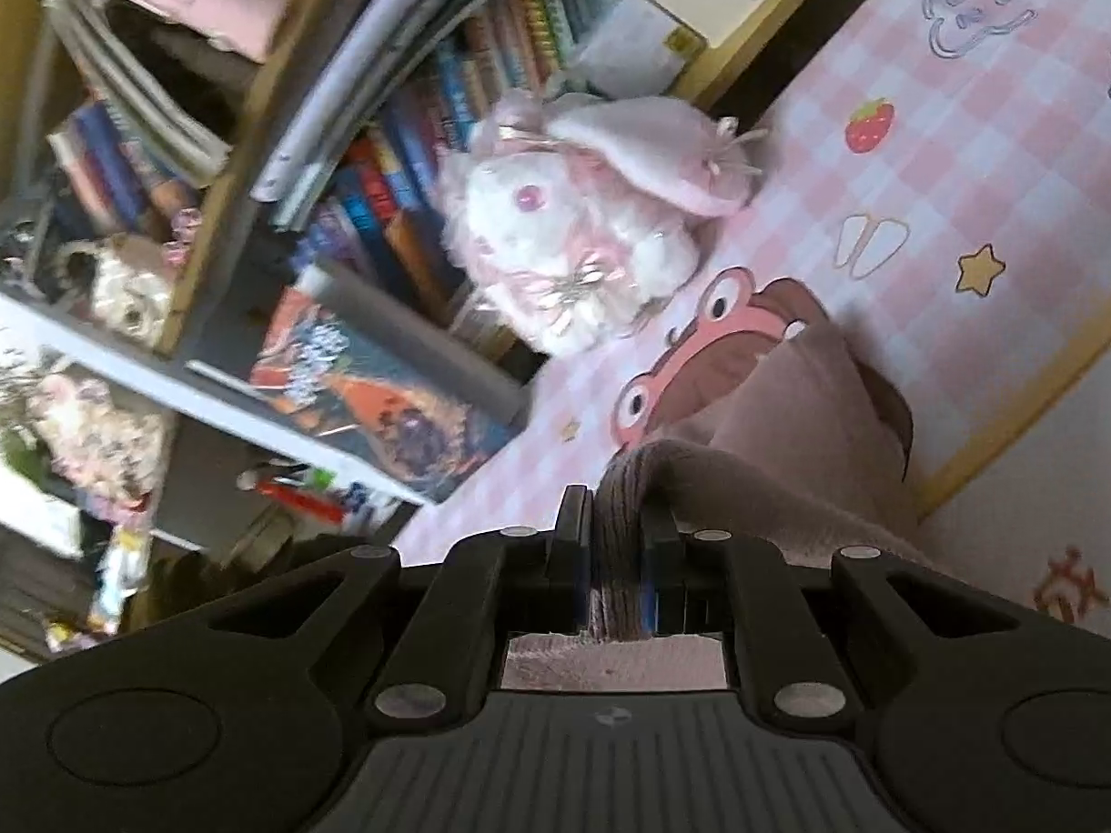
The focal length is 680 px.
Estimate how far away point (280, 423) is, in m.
0.63
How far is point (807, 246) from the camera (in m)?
0.38
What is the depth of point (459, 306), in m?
0.62
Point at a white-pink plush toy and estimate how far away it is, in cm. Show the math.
Location: (573, 202)
Endpoints: (499, 102), (682, 285)
Size in pixels = sqrt((682 - 499)^2 + (285 - 102)^2) = 259 px
True size ≈ 17.7 cm
Distance = focal length * true size / size in pixels = 680 * 17.7 / 259 = 46.5 cm
